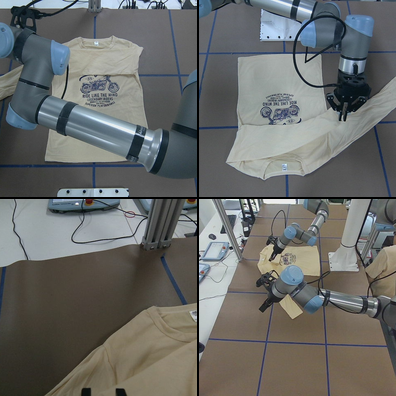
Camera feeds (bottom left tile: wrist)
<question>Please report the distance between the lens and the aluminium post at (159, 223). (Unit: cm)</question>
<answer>43cm</answer>
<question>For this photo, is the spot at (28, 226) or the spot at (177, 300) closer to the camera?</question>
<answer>The spot at (177, 300)</answer>
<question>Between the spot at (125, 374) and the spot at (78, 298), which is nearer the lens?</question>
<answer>The spot at (125, 374)</answer>
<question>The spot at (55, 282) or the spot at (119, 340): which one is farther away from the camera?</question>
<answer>The spot at (55, 282)</answer>
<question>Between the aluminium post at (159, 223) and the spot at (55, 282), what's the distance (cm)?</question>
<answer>27cm</answer>
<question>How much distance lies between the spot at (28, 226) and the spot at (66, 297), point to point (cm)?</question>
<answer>47cm</answer>
